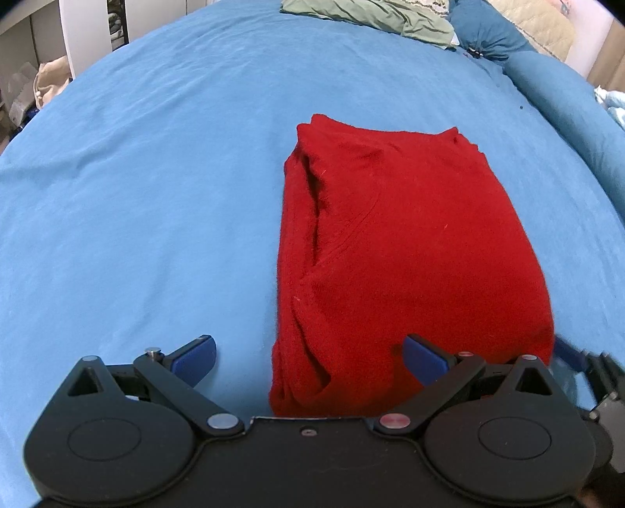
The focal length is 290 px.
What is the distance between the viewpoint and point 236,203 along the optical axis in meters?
0.217

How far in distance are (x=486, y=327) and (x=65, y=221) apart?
326 millimetres

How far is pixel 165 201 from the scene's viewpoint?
0.208 meters

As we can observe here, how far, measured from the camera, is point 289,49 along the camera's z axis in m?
0.438

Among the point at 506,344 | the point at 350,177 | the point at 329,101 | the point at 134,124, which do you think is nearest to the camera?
the point at 506,344

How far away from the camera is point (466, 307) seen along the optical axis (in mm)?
152

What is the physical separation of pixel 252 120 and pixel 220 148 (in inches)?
2.43

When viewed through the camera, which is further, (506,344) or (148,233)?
(148,233)

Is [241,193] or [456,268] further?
[241,193]

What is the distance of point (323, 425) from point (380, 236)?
124mm

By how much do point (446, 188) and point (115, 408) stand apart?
0.778 feet

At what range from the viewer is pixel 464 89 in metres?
0.507

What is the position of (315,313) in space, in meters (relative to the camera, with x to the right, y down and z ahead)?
(0.002, 0.021, 0.149)

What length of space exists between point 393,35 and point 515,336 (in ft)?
3.339

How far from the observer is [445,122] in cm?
36.7

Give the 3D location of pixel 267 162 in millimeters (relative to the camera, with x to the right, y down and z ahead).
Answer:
(-40, -100, 248)

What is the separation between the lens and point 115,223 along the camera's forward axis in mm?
189

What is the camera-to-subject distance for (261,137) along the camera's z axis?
0.875 feet

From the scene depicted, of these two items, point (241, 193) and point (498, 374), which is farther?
point (241, 193)

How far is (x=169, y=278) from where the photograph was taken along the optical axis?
176 mm

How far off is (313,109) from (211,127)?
12.6 cm

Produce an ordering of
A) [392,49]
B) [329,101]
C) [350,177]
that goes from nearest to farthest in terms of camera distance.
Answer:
[350,177] < [329,101] < [392,49]

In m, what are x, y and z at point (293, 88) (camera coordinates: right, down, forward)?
(-0.025, -0.253, 0.338)
